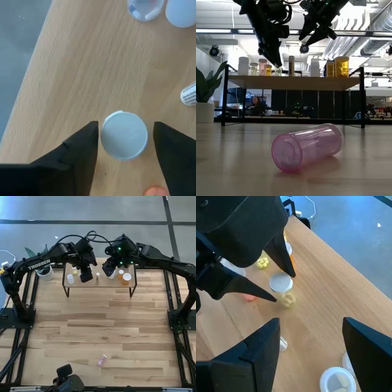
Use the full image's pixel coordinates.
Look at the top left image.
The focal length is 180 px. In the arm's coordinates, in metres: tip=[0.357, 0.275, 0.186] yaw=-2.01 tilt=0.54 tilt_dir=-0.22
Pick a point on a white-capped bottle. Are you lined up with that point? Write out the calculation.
White-capped bottle: at (123, 135)
Going straight down, the gripper lands at: (129, 130)
Offset right in the image: about -0.002 m
Offset up in the image: about -0.002 m
Image right, in the arm's axes = (cos(yaw), sin(yaw)) = (cos(-2.01), sin(-2.01)) = (-0.425, -0.905)
Image up, in the arm's axes = (-sin(yaw), cos(yaw)) = (0.905, -0.425)
Move = offset right * image right + offset up * image up = -0.002 * (-0.425, -0.905) + (-0.002) * (0.905, -0.425) = (-0.001, 0.003) m
Target = tip + move = (0.357, 0.275) + (-0.001, 0.003) = (0.356, 0.278) m
Distance to move = sqrt((-0.001)^2 + 0.003^2) = 0.003 m
Lined up (within 0.02 m)? 0.003 < 0.02, so yes
